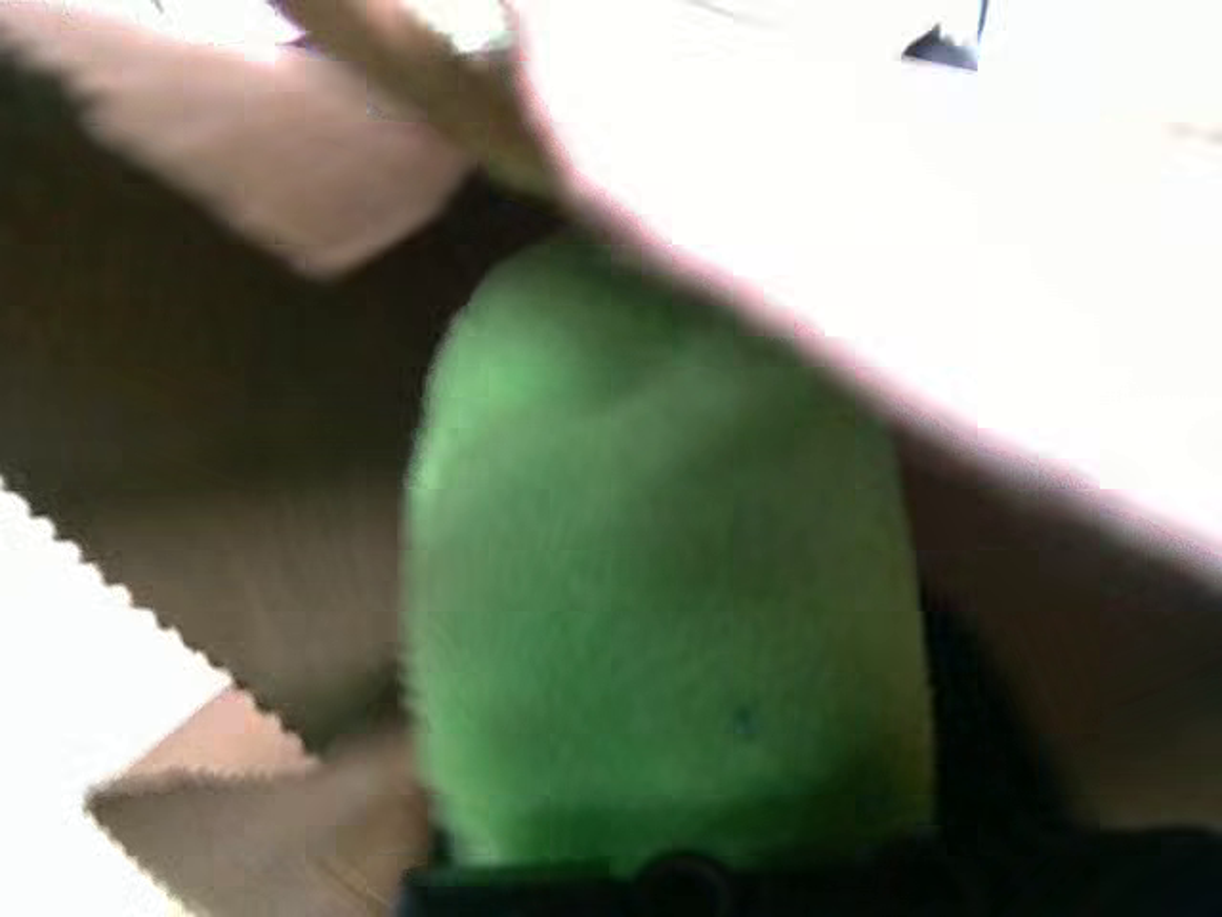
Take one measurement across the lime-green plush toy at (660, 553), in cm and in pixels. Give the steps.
True size ≈ 4.8 cm
Endpoints: (403, 571), (910, 537)
Size in pixels = √((910 - 403)² + (571 - 537)²) = 508 px
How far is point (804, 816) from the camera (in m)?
0.061
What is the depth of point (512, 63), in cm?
8.7
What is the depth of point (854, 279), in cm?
8.5
